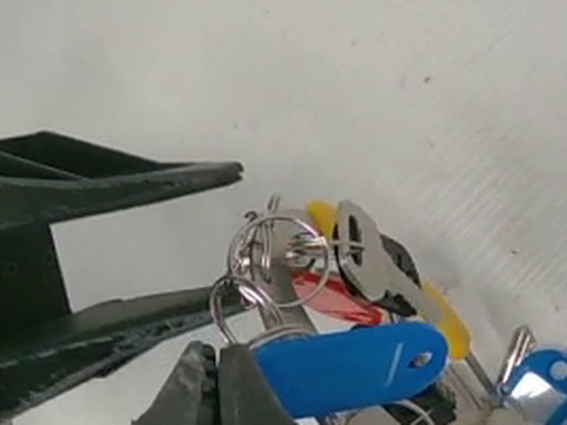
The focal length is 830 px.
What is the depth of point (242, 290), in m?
0.202
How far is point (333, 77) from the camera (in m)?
0.343
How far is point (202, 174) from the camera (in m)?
0.203
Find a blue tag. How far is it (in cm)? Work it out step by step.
Pixel: (373, 366)
Endpoints: (348, 331), (359, 409)
Span in the image = sqrt((359 - 348)**2 + (409 - 331)**2) = 79 px
Actual span ~ 1.7 cm
Depth = focal length * actual span / span in the image = 830 * 1.7 / 79 = 17.9 cm
